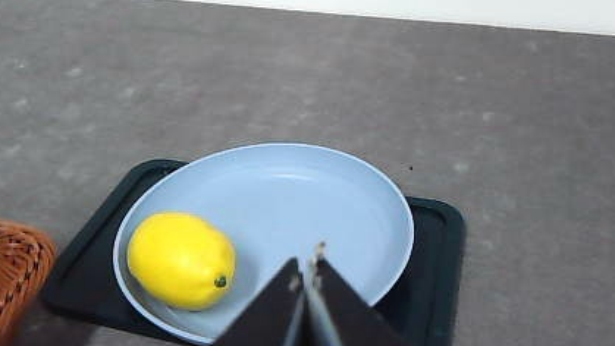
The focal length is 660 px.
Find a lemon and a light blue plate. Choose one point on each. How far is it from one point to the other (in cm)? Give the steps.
Lemon: at (182, 258), depth ~ 38.9 cm
Light blue plate: at (281, 200), depth ~ 49.8 cm
Difference across the image ~ 5.9 cm
Depth difference = 49.8 - 38.9 = 10.9 cm
Straight-line distance = sqrt(difference across the image**2 + depth difference**2) = sqrt(5.9**2 + 10.9**2) = 12.4 cm
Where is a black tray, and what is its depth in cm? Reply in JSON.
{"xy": [81, 289], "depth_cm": 43.9}
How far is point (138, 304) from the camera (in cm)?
39.4
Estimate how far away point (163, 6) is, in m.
0.835
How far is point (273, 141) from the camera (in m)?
0.584
